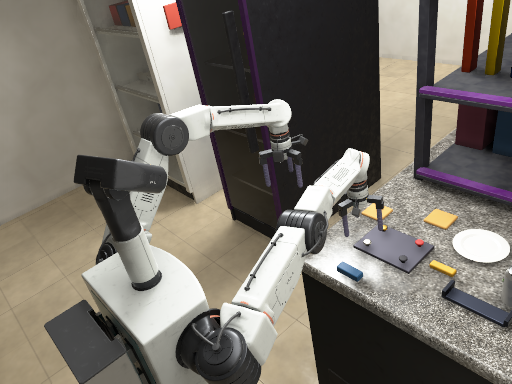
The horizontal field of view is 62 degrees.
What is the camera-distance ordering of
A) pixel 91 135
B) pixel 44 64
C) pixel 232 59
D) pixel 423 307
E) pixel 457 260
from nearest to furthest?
pixel 423 307, pixel 457 260, pixel 232 59, pixel 44 64, pixel 91 135

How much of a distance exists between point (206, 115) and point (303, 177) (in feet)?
5.651

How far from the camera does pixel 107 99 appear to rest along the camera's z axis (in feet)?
13.955

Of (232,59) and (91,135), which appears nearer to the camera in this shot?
(232,59)

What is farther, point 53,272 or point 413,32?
point 413,32

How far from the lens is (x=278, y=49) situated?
2.341m

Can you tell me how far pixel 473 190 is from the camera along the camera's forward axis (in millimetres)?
1599

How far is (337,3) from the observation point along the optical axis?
2540 mm

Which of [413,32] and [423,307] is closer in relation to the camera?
[423,307]

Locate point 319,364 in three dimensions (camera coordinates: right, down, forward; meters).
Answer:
(0.274, 0.745, 1.835)

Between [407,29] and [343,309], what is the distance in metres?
5.192

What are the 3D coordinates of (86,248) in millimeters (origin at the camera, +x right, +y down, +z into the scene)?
(-1357, 452, 3402)

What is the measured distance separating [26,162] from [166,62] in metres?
1.829

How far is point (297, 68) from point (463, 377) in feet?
5.998

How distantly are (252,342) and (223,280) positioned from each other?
204.7cm

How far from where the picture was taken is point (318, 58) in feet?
8.451

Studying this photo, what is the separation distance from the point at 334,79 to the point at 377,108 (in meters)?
0.597

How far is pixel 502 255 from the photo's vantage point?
1.358m

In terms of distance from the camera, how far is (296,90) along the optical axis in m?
2.534

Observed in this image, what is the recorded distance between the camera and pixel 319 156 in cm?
287.7

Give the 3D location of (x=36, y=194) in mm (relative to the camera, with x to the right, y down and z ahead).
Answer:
(-2106, 24, 4077)

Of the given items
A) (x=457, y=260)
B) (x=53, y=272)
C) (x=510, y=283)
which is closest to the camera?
(x=510, y=283)

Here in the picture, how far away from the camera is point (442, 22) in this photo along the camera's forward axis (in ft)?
17.289
